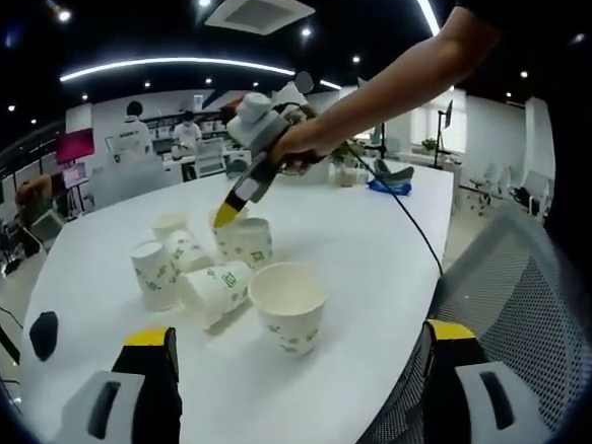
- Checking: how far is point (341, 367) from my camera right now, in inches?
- 7 in
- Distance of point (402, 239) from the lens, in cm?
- 43 cm
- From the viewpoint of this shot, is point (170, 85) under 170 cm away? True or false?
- false
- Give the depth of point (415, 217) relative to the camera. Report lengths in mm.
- 540 mm
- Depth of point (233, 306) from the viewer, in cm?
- 23 cm
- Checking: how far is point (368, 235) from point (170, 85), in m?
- 5.90 m
